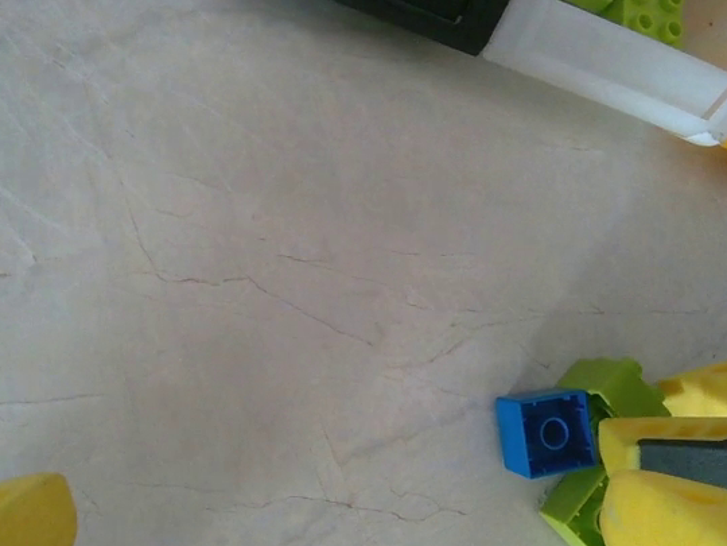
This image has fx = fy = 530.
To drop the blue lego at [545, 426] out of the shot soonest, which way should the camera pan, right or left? left
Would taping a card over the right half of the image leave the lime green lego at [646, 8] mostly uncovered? no
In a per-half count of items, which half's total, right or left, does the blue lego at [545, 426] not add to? left
